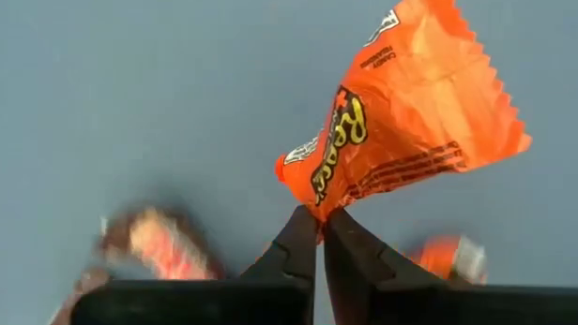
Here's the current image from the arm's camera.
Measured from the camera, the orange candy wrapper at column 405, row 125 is 0.067 m away.
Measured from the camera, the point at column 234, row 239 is 0.155 m away.
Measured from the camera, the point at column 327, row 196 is 0.092 m away.
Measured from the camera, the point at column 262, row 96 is 0.133 m away.
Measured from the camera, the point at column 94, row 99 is 0.141 m away.
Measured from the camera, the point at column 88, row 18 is 0.130 m away.
